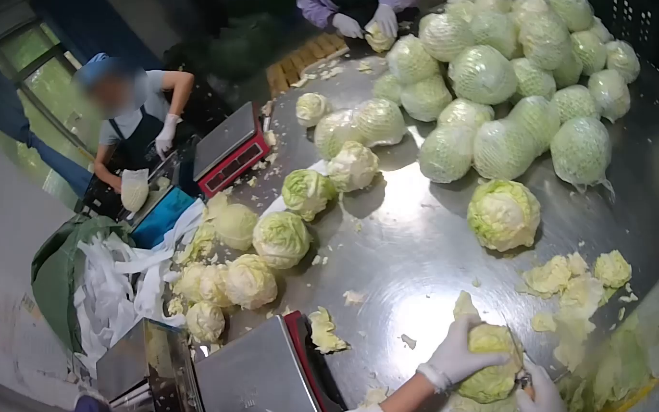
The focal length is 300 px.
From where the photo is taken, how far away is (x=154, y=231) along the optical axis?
3.868ft

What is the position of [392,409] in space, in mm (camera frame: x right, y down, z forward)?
(72, 277, 325)

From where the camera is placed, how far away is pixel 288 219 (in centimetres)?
67.2

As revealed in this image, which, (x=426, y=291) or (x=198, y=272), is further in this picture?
(x=198, y=272)

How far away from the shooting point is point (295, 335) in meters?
0.549

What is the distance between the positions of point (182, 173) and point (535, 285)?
1.256 m

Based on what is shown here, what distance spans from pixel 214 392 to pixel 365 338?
396 millimetres

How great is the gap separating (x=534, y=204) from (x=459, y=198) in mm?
205

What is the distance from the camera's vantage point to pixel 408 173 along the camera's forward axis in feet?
2.393

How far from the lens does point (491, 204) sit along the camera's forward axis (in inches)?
17.08

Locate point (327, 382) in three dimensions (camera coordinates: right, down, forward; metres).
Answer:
(-0.020, 0.380, 0.561)

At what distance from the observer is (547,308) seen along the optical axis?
40.5cm

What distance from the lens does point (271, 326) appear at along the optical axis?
0.555 meters

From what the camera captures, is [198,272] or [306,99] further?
[306,99]

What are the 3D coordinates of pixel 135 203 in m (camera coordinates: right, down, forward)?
(-0.885, -0.007, 1.127)

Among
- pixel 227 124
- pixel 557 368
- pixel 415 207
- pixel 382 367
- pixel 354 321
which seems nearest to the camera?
pixel 557 368

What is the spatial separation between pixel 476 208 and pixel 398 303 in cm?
24.3

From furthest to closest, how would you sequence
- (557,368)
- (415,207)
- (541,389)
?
(415,207)
(557,368)
(541,389)

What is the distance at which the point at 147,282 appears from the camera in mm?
1026

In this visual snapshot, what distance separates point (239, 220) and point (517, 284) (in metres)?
0.703

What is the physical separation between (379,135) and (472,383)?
586mm

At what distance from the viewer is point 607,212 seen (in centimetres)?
41.9

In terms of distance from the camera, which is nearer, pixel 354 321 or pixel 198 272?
pixel 354 321
